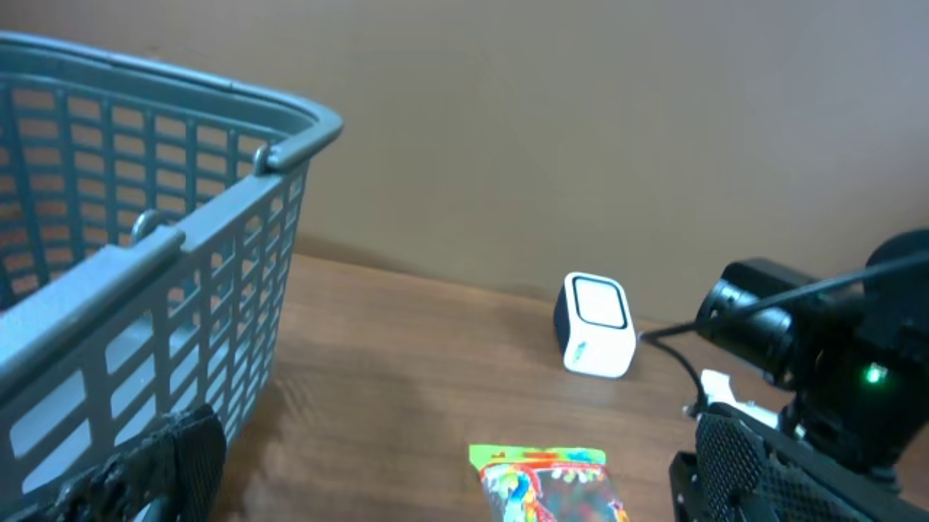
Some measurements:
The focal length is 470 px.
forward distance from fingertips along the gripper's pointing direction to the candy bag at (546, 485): 21.0 cm.
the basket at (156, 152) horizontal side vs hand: Left.
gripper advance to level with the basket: 33.3 cm.
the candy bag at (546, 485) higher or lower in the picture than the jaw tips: Lower.
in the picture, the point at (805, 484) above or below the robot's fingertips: Below.
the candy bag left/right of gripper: Right.
